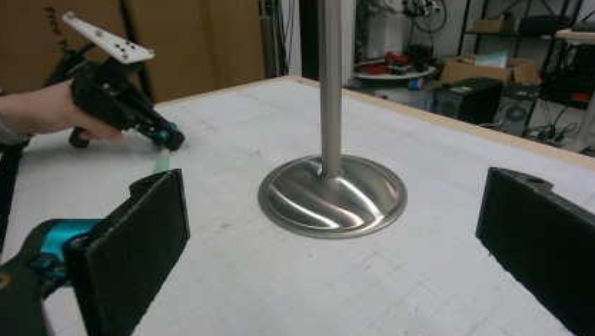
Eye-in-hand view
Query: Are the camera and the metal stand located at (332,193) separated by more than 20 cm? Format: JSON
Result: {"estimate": true}
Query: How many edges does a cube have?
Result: A cube has 12 edges.
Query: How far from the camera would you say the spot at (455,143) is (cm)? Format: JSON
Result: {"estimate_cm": 39.5}
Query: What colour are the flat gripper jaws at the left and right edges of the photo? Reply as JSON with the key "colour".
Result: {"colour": "black"}
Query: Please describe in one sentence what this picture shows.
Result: A shiny metal stand with an upright pole sits on a table between two gripper jaws, while a person's hand holds another gripper device at the left.
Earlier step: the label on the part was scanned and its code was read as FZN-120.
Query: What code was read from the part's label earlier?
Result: FZN-120
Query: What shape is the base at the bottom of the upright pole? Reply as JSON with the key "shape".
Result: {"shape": "round"}
